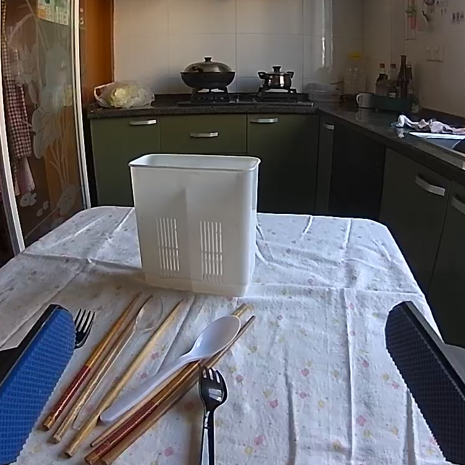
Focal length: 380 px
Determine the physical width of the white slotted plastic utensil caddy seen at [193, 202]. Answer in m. 0.141 meters.
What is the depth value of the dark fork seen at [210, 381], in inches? 11.9 inches.
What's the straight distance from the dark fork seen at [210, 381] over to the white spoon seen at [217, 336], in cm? 5.8 centimeters.
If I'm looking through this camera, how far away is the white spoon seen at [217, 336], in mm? 356 millimeters.
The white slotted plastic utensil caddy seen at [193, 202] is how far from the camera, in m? 0.417 meters.
